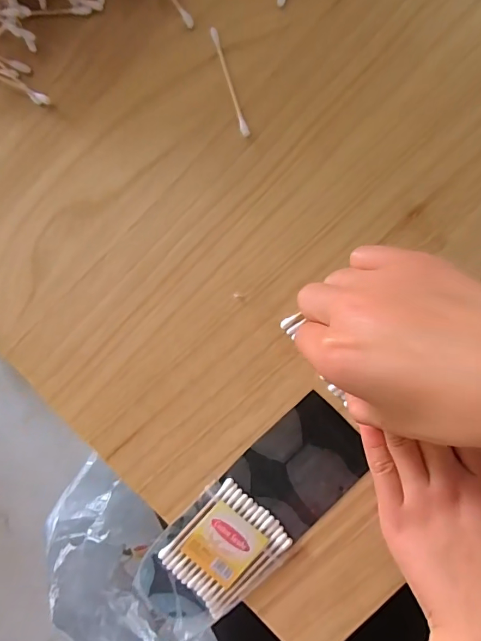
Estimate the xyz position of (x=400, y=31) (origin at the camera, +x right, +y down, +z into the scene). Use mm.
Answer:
(97, -175, 254)

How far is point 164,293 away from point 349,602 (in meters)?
0.229

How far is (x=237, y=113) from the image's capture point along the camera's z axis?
0.866 ft

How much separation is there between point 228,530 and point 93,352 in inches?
5.67

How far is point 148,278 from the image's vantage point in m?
0.273

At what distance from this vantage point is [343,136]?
0.859ft

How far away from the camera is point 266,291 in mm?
268

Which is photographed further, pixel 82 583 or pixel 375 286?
pixel 82 583

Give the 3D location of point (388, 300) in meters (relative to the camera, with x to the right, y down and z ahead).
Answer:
(0.065, -0.009, 0.185)

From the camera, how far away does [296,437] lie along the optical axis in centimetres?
26.7

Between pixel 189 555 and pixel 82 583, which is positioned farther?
pixel 82 583

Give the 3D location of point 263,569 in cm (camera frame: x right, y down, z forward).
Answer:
(1.5, 15.9, 26.7)

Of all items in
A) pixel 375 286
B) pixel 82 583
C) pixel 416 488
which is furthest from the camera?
pixel 82 583

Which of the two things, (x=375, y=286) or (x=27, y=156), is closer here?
(x=375, y=286)

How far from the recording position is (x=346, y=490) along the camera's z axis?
0.865 ft

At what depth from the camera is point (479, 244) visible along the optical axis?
25.5 cm

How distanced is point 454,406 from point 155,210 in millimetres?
205

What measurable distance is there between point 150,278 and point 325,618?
245mm

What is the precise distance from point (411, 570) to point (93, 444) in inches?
8.08

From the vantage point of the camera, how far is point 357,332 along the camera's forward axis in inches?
7.28

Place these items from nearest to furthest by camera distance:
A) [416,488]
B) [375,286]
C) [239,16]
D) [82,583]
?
[375,286]
[416,488]
[239,16]
[82,583]

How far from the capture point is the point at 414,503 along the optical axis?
0.237 metres

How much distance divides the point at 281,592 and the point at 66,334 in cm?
21.8
